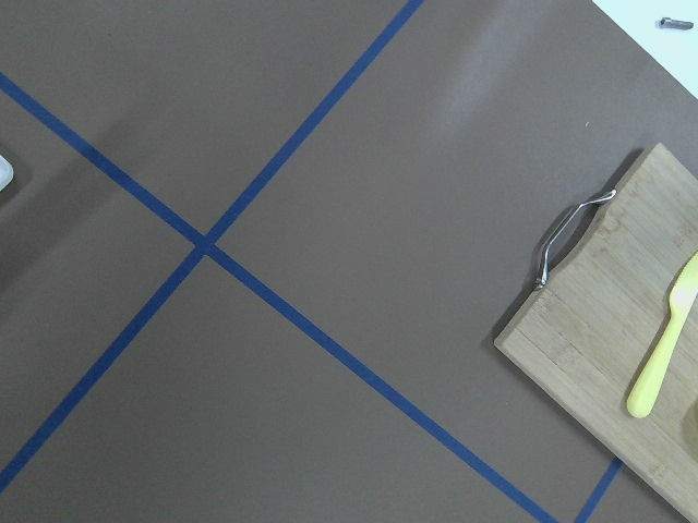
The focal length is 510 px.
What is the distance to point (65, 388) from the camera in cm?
38.1

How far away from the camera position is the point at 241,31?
416mm

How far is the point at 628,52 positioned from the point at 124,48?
0.45 meters

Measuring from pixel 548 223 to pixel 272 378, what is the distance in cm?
27.4

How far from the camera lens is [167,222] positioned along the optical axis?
0.40 metres

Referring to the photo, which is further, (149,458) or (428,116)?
(428,116)

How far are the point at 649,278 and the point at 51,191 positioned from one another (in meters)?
0.50

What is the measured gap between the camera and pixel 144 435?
388 millimetres

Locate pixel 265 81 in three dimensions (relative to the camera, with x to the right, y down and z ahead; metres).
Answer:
(-0.069, -0.151, 0.417)

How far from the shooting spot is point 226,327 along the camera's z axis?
40.2 centimetres

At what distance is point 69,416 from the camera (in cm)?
38.0

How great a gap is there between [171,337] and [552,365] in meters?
0.31

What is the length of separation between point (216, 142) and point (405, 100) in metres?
0.16

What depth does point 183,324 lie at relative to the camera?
39.7 cm

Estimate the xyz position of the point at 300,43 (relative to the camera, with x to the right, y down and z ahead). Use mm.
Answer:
(-41, -185, 423)

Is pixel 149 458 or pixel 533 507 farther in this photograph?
pixel 533 507

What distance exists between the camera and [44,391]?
378mm

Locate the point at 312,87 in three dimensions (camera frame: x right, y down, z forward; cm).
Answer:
(-3.1, -14.8, 42.3)

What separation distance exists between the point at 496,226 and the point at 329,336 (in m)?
0.17

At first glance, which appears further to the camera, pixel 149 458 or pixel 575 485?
pixel 575 485

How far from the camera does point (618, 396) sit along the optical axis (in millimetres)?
439
